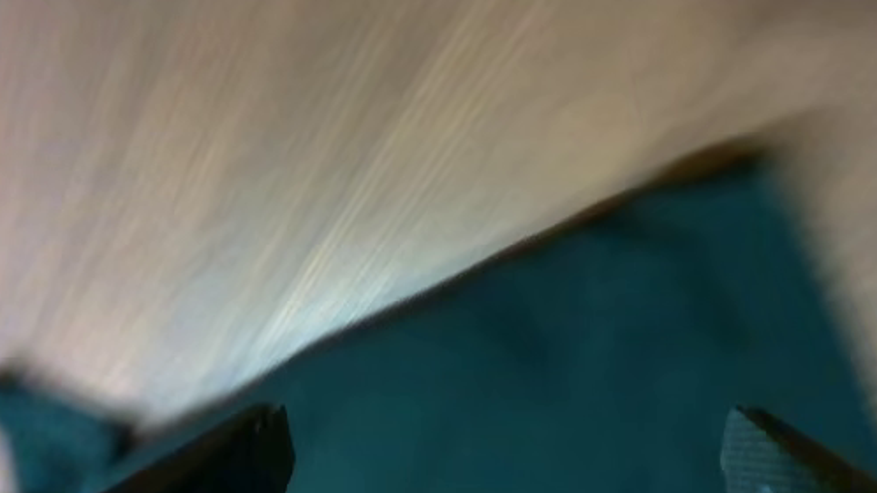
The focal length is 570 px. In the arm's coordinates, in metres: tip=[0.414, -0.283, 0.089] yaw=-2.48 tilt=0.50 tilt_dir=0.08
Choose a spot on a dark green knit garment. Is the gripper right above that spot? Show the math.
Dark green knit garment: at (506, 416)
Where the gripper would land: (635, 286)
Offset right in the image ≈ -0.046 m
Offset up in the image ≈ -0.056 m
Image right, in the arm's axes = (cos(yaw), sin(yaw)) = (cos(-2.48), sin(-2.48)) = (-0.789, -0.614)
Image up, in the arm's axes = (-sin(yaw), cos(yaw)) = (0.614, -0.789)
Move = offset right * image right + offset up * image up = -0.046 * (-0.789, -0.614) + (-0.056) * (0.614, -0.789) = (0.002, 0.072) m
Target = tip + move = (0.414, -0.283) + (0.002, 0.072) = (0.416, -0.211) m
Distance to move = sqrt(0.002^2 + 0.072^2) = 0.072 m
Lined up (within 0.02 m)? 0.072 >= 0.02, so no
